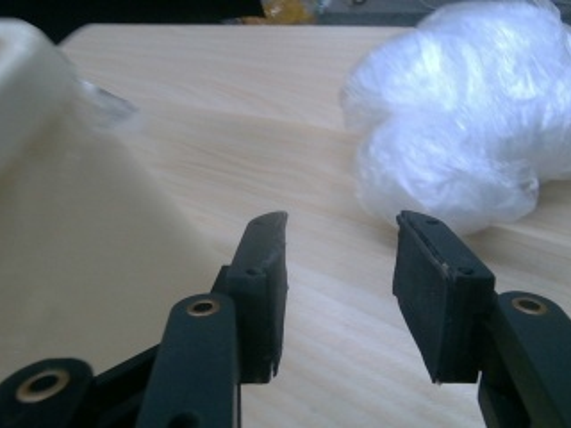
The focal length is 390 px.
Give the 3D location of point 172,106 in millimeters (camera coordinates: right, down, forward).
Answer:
(-101, -97, 355)

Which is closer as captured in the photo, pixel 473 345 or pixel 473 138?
pixel 473 345

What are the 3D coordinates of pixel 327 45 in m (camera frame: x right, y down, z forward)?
(0.037, -0.145, 0.332)

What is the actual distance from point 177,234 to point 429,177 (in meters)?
0.12

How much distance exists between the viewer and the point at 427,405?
158mm

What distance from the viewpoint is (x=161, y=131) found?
1.111 ft

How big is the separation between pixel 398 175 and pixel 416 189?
1.0 centimetres

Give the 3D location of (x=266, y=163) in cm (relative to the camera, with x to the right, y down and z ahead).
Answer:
(-1.3, -3.6, 27.3)

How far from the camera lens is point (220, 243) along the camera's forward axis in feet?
0.81

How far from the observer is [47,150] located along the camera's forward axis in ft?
0.40

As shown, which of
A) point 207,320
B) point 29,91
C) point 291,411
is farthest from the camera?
point 291,411

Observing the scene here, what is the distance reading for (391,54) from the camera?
0.624 feet

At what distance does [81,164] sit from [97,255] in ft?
0.12

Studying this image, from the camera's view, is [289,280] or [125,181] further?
[289,280]

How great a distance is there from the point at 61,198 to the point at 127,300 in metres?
0.05

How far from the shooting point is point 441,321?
7.4cm

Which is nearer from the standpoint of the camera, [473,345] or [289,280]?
[473,345]

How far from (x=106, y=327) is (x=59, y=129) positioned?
0.260 feet

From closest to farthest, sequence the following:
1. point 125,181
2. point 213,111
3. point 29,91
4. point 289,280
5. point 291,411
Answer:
1. point 29,91
2. point 125,181
3. point 291,411
4. point 289,280
5. point 213,111

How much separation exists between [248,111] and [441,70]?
0.565 feet

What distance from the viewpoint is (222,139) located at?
30.4 centimetres

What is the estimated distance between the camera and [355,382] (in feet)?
0.57

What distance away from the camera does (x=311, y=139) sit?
0.27m
